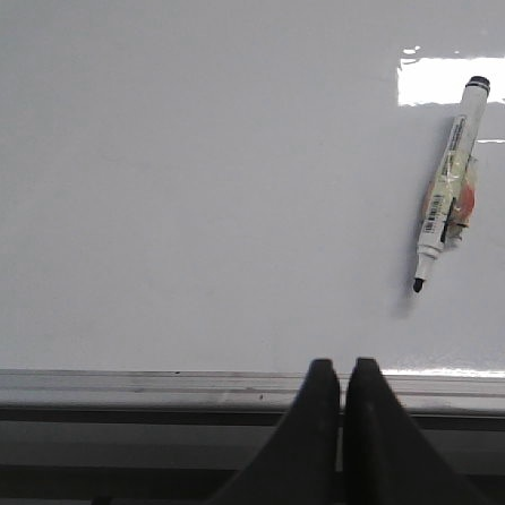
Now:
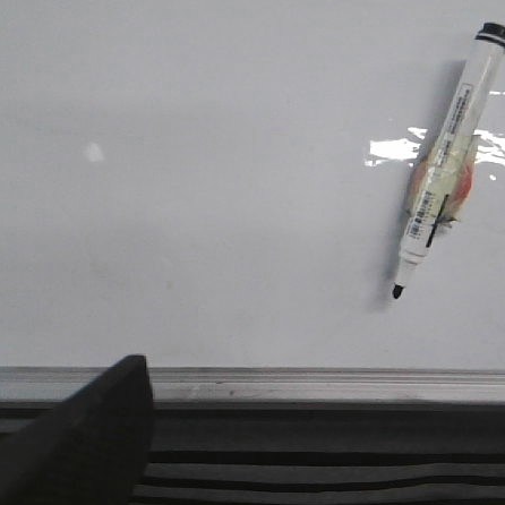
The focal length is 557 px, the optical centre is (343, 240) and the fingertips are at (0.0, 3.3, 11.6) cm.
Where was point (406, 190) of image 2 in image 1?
[419, 208]
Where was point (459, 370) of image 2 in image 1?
[482, 378]
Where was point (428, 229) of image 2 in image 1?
[440, 225]
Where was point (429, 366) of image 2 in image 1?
[453, 373]
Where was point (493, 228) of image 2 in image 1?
[498, 243]
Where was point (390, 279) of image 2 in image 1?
[410, 281]
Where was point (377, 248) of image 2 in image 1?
[398, 260]
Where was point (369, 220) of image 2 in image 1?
[389, 235]
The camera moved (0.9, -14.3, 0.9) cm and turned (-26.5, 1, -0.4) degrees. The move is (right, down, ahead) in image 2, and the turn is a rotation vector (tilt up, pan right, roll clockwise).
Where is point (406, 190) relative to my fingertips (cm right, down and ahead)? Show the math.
Match in image 1: (419, 208)
Lens distortion: small
Corrected for the turn = (419, 208) rotated by (26.5, -1, 0.4) degrees = (421, -78)
Disparity in y = -78 − 190 = -268 px
Pixels from centre = -78 − 240 = -318 px
Depth = (focal length × move down − pixels from centre × move ahead) / disparity = (557 × (-14.3) − (-318) × 0.9) / (-268) = (-7965.1 − (-286.2)) / (-268) = -7678.9 / (-268) = 28.7 cm
Right of the camera = (x − centre x) × depth / focal length = (406 − 343) × 28.7 / 557 = 3.2 cm
Down from the camera = (y − centre y) × depth / focal length = (190 − 240) × 28.7 / 557 = -2.6 cm
Offset = (right, down, depth) − fingertips = (3.2, -2.6, 28.7) − (0.0, 3.3, 11.6) = (3.2, -5.9, 17.1) cm
Is that point where the fingertips would close? no
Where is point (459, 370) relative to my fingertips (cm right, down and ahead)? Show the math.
Match in image 1: (482, 378)
Lens distortion: small
Corrected for the turn = (482, 378) rotated by (26.5, -1, 0.4) degrees = (471, 117)
Disparity in y = 117 − 370 = -253 px
Pixels from centre = 117 − 240 = -123 px
Depth = (focal length × move down − pixels from centre × move ahead) / disparity = (557 × (-14.3) − (-123) × 0.9) / (-253) = (-7965.1 − (-110.7)) / (-253) = -7854.4 / (-253) = 31.0 cm
Right of the camera = (x − centre x) × depth / focal length = (459 − 343) × 31.0 / 557 = 6.5 cm
Down from the camera = (y − centre y) × depth / focal length = (370 − 240) × 31.0 / 557 = 7.2 cm
Offset = (right, down, depth) − fingertips = (6.5, 7.2, 31.0) − (0.0, 3.3, 11.6) = (6.5, 3.9, 19.4) cm
Is that point where the fingertips would close? no
